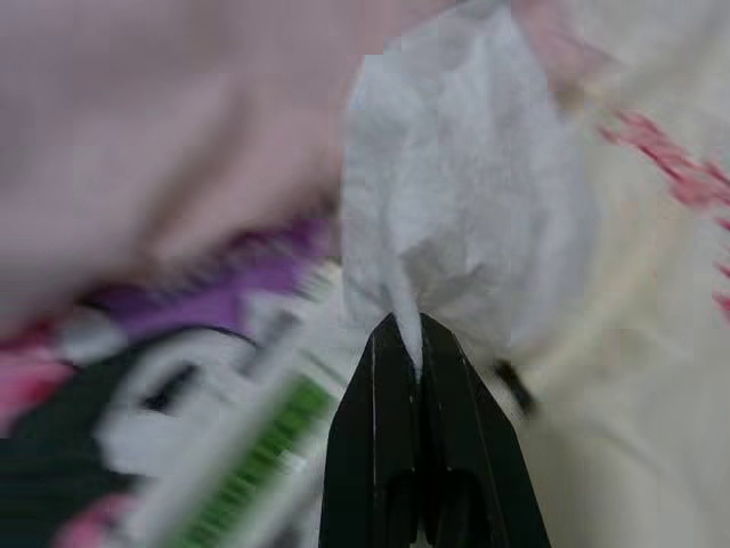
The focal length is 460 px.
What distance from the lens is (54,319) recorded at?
16.4 cm

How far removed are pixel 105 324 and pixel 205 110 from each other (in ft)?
0.27

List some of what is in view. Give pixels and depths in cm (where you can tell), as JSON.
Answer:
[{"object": "white wipe", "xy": [468, 194]}, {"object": "pack", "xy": [245, 481], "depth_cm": 12.7}]

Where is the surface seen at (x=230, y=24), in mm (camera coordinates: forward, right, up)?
(156, -46, 85)

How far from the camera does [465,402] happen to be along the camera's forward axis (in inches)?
2.94

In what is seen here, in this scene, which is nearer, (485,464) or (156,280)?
(485,464)

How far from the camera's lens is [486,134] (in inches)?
4.97

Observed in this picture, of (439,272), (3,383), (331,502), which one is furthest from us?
(3,383)

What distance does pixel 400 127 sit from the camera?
4.85 inches

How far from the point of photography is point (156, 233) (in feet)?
0.49

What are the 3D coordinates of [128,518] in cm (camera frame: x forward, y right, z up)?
(12.0, -6.2, -6.3)

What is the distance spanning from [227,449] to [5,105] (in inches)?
4.58

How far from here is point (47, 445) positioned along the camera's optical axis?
14.3 centimetres

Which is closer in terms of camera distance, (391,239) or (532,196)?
(391,239)

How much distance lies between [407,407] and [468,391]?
0.41 inches

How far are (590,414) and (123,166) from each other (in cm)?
16.4

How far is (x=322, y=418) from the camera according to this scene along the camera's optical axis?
0.13 meters

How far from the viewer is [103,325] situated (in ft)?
0.54
